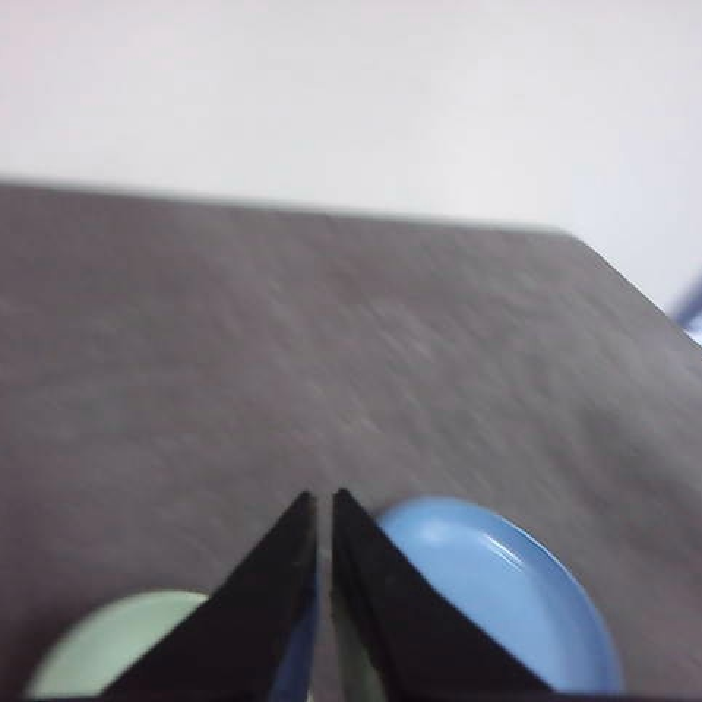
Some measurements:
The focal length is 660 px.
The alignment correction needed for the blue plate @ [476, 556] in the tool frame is 0.116 m to the right and 0.258 m down.
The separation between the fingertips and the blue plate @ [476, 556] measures 0.430 m.
